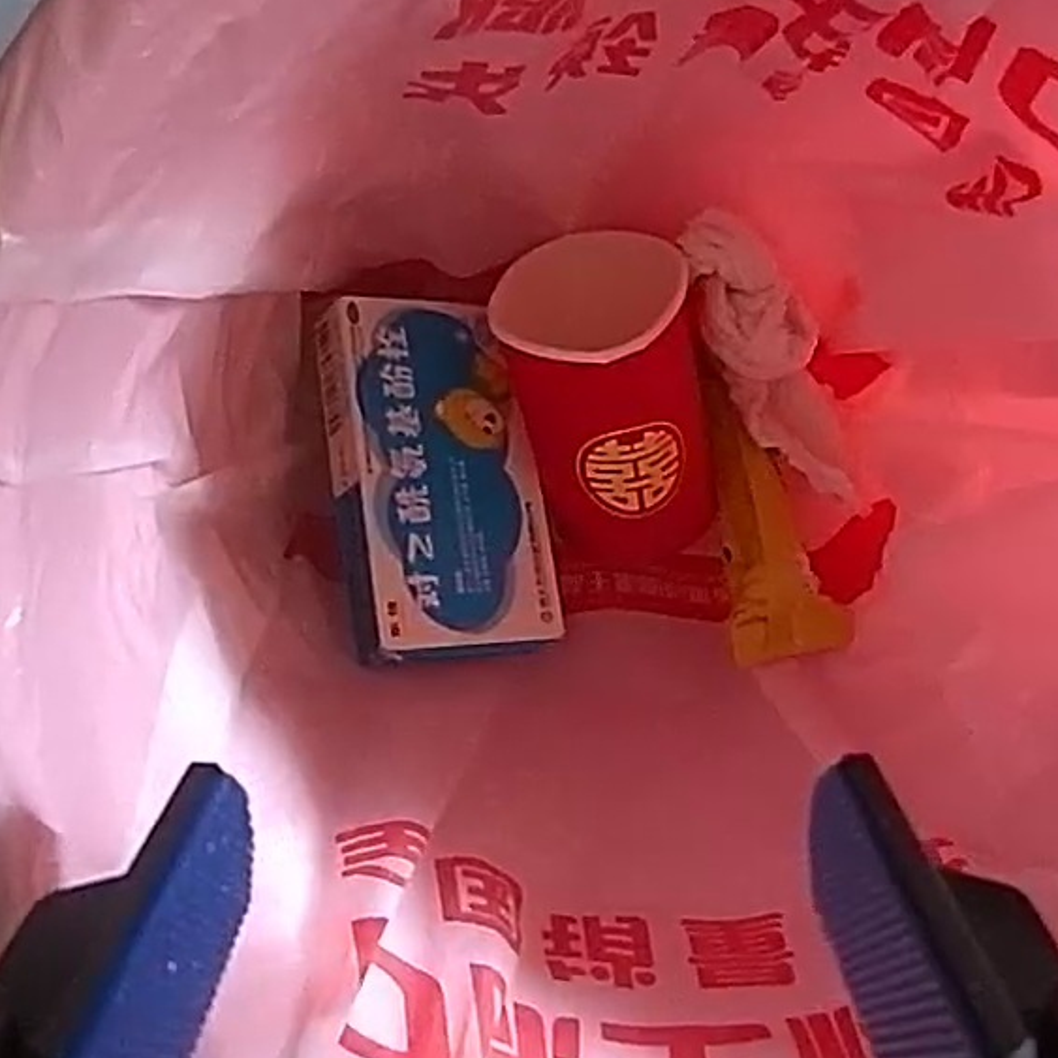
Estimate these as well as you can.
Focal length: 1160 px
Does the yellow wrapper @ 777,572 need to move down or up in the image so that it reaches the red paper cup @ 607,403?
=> up
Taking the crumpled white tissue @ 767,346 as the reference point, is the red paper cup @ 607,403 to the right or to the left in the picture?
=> left
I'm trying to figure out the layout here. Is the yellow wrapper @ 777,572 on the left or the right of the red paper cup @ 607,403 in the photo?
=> right
